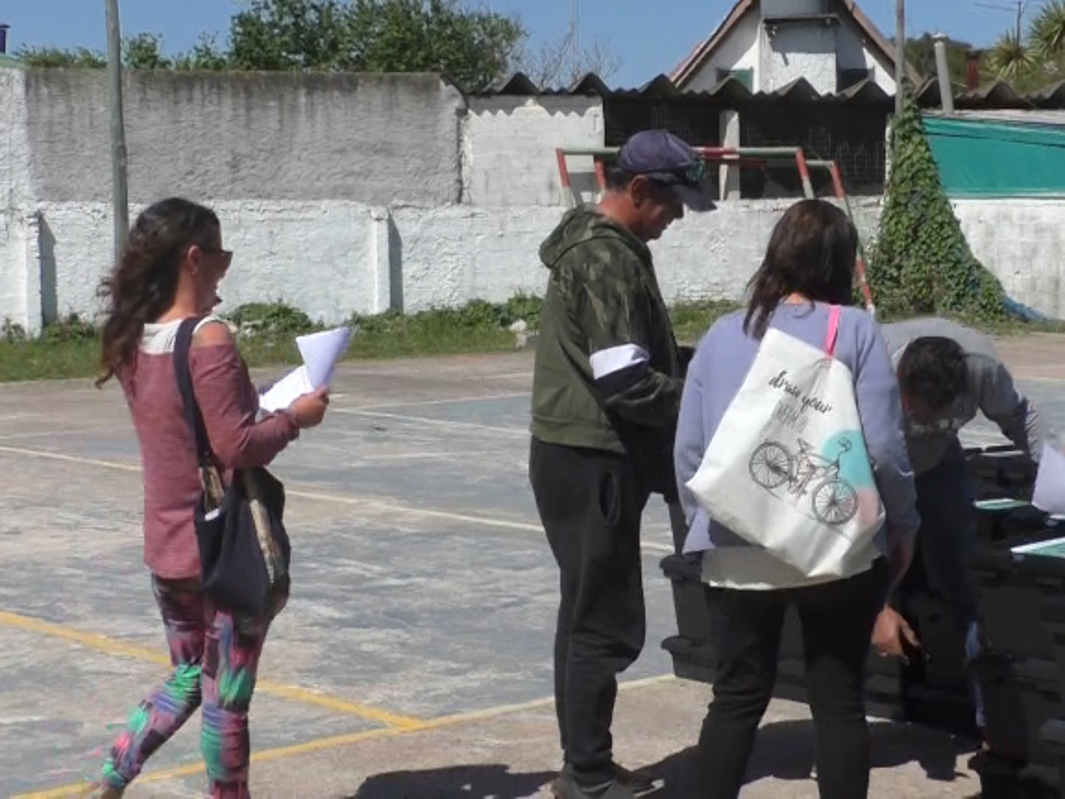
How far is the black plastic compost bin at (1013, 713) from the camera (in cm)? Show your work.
Endpoints: (1019, 659), (1019, 764)
Real size ~ 29.3 cm
Size in pixels = 764 - 659 = 105 px
Focal length ~ 1940 px
Depth = focal length * real size / size in pixels = 1940 * 29.3 / 105 = 541.4 cm
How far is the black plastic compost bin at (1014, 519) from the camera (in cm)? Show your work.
Endpoints: (974, 516), (1047, 516)
Real size ~ 22.4 cm
Size in pixels = 1047 - 974 = 73 px
Depth = focal length * real size / size in pixels = 1940 * 22.4 / 73 = 595.3 cm
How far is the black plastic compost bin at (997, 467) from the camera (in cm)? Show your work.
Endpoints: (967, 466), (1037, 463)
Real size ~ 23.4 cm
Size in pixels = sqrt((1037 - 967)**2 + (466 - 463)**2) = 70 px
Depth = focal length * real size / size in pixels = 1940 * 23.4 / 70 = 648.5 cm
